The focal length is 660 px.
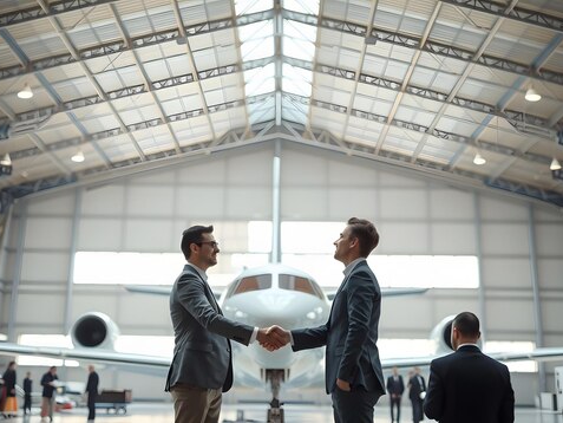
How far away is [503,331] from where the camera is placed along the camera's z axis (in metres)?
32.6

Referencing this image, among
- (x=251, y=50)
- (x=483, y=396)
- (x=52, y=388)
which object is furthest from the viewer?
(x=251, y=50)

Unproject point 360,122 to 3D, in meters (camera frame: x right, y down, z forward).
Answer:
(3.76, -4.24, 31.43)

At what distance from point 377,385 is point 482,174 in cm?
3086

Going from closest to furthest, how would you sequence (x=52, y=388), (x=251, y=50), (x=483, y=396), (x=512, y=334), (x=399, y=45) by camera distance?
(x=483, y=396)
(x=52, y=388)
(x=399, y=45)
(x=251, y=50)
(x=512, y=334)

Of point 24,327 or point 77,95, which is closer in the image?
point 77,95

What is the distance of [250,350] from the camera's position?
39.8 feet

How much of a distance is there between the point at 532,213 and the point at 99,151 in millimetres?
22043

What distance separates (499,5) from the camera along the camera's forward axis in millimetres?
19267

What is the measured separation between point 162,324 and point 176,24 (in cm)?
1575

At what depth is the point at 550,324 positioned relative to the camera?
32570 millimetres

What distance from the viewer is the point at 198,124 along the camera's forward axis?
105 ft

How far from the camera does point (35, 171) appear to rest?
3257cm

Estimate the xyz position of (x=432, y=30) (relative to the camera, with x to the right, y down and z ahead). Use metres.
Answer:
(5.01, -6.01, 21.93)

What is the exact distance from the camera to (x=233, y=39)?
25.4m

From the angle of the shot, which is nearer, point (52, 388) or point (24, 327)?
point (52, 388)

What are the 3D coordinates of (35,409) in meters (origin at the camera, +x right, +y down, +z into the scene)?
(-10.56, 8.50, 28.27)

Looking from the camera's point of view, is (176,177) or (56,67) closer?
(56,67)

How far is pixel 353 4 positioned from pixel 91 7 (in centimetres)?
840

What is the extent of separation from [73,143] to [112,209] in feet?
16.9

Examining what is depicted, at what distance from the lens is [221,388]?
487 centimetres

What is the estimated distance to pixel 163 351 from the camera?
32.0m

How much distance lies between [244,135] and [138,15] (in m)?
13.3
